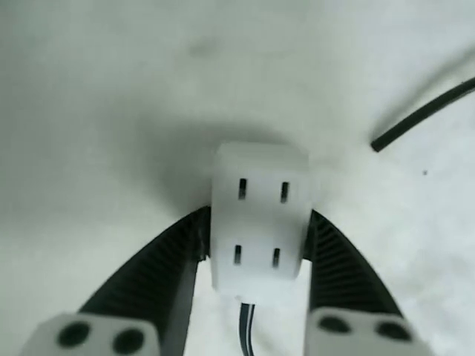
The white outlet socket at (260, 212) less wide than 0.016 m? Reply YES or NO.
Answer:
NO
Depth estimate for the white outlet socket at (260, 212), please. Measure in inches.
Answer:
4.1 in
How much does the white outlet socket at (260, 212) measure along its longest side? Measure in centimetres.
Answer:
5.6 cm
